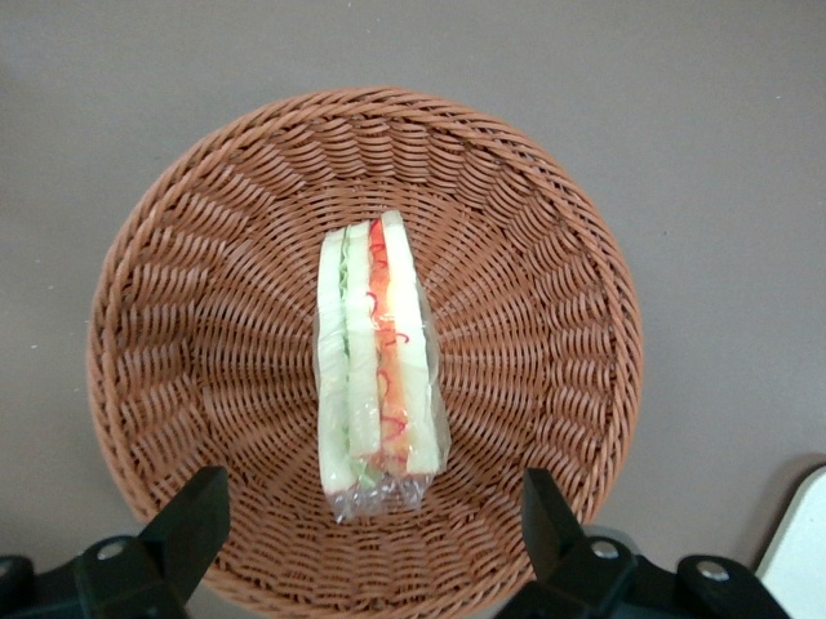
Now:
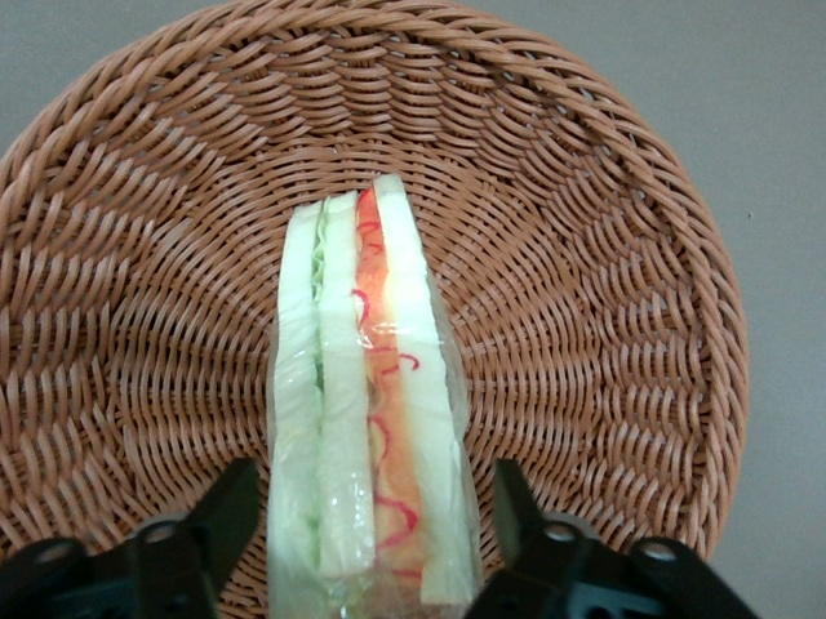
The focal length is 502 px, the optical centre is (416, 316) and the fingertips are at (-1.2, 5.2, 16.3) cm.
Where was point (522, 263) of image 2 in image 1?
[488, 271]
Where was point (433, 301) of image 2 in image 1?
[420, 299]
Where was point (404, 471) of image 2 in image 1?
[397, 400]
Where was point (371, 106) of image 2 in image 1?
[379, 160]
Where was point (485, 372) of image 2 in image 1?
[462, 349]
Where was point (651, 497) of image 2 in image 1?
[579, 438]
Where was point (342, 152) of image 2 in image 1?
[359, 191]
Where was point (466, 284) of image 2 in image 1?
[448, 286]
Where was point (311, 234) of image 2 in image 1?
[338, 253]
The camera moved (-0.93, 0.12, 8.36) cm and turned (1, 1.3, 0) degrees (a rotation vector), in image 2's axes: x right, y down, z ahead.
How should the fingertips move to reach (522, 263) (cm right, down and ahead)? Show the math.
Same point in image 1: (488, 271)
Lens distortion: small
Without the rotation = (488, 271) rotated by (-1, -1.3, 0) degrees = (476, 280)
Shift in x = 476 - 522 = -46 px
Pixels from centre = 476 - 416 = 60 px
Depth = (focal length * move right - pixels from centre * move ahead) / shift = (502 * (-0.93) - 60 * 8.36) / (-46) = (-466.86 - 501.6) / (-46) = -968.46 / (-46) = 21.1 cm
Right of the camera = (x - centre x) * depth / focal length = (522 - 416) * 21.1 / 502 = 4.5 cm
Down from the camera = (y - centre y) * depth / focal length = (263 - 316) * 21.1 / 502 = -2.2 cm
From the fingertips = (right, down, depth) - fingertips = (4.5, -2.2, 21.1) - (-1.2, 5.2, 16.3) = (5.7, -7.4, 4.8) cm
Between the fingers? no
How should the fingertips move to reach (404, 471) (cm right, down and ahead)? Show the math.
Same point in image 1: (397, 400)
Lens distortion: small
Without the rotation = (397, 400) rotated by (-1, -1.3, 0) degrees = (386, 409)
Shift in y = 409 - 471 = -62 px
Pixels from centre = 409 - 316 = 93 px
Depth = (focal length * move down - pixels from centre * move ahead) / shift = (502 * 0.12 - 93 * 8.36) / (-62) = (60.24 - 777.48) / (-62) = -717.24 / (-62) = 11.6 cm
Right of the camera = (x - centre x) * depth / focal length = (404 - 416) * 11.6 / 502 = -0.3 cm
Down from the camera = (y - centre y) * depth / focal length = (471 - 316) * 11.6 / 502 = 3.6 cm
From the fingertips = (right, down, depth) - fingertips = (-0.3, 3.6, 11.6) - (-1.2, 5.2, 16.3) = (0.9, -1.6, -4.7) cm
Between the fingers? no
